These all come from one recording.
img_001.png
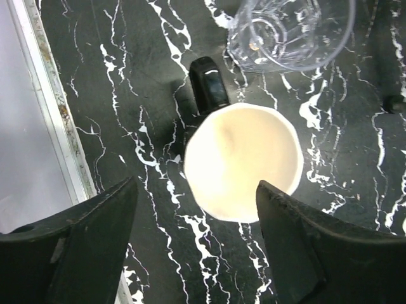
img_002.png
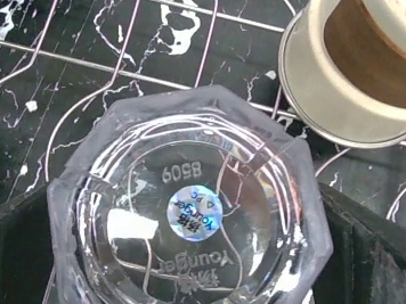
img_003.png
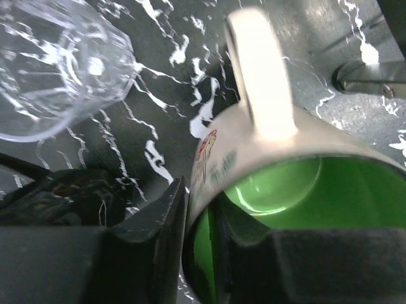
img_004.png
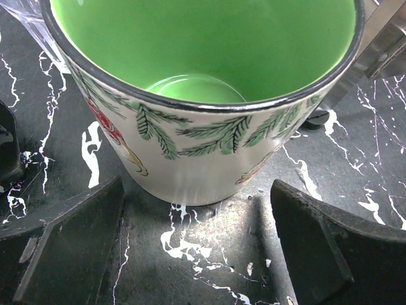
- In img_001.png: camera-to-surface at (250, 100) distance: 276 mm
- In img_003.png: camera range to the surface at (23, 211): 130 mm
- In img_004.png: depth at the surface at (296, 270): 109 mm
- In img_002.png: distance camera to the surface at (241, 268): 112 mm
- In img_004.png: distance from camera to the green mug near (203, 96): 170 mm
